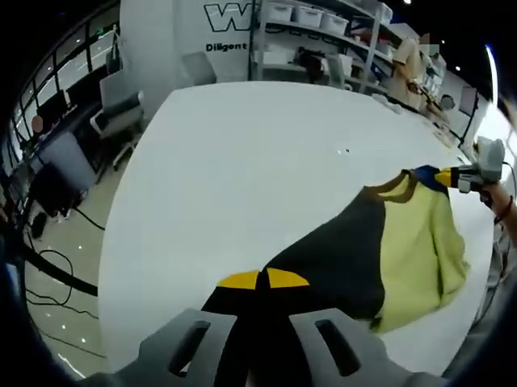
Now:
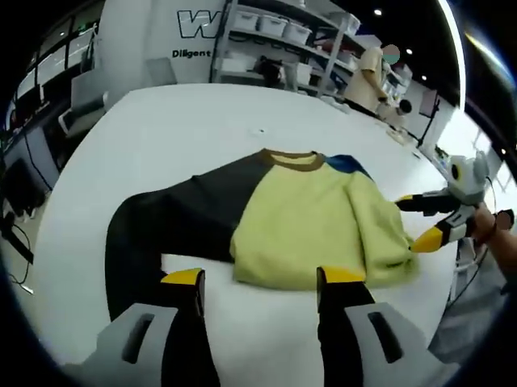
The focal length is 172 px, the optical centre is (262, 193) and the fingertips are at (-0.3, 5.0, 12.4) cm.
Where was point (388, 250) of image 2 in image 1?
[454, 281]
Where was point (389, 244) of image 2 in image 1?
[455, 274]
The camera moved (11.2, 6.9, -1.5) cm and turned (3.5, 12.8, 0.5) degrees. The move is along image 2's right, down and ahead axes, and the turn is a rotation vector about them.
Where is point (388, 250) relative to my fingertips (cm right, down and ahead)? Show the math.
Match in image 1: (454, 281)
Lens distortion: too large to triangulate
Depth ≈ 17.2 cm
Right of the camera ≈ 16.7 cm
Down from the camera ≈ 7.6 cm
From the fingertips = (right, down, depth) − fingertips = (16.7, 7.6, 17.2) − (-0.3, 5.0, 12.4) = (17.0, 2.6, 4.8) cm
Between the fingers? no
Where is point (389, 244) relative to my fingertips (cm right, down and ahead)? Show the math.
Match in image 1: (455, 274)
Lens distortion: too large to triangulate
Depth ≈ 17.6 cm
Right of the camera ≈ 17.2 cm
Down from the camera ≈ 7.0 cm
From the fingertips = (right, down, depth) − fingertips = (17.2, 7.0, 17.6) − (-0.3, 5.0, 12.4) = (17.5, 2.0, 5.2) cm
Between the fingers? no
